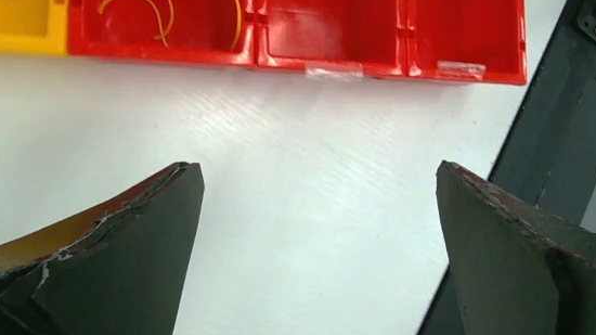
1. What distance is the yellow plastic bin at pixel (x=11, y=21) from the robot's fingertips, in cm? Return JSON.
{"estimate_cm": 31.6}
